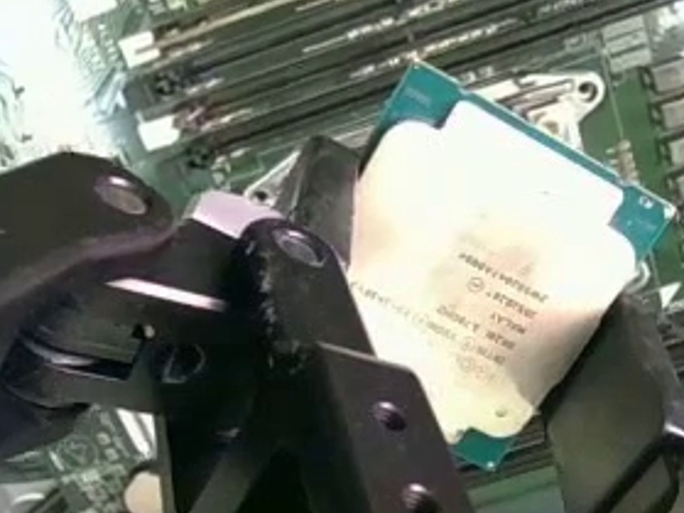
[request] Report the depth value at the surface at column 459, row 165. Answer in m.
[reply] 0.137
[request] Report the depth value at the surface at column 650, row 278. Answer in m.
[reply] 0.282
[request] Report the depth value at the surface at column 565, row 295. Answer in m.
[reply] 0.143
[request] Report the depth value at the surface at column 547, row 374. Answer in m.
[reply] 0.148
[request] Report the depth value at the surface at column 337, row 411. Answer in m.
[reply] 0.083
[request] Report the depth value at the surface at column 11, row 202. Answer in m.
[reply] 0.097
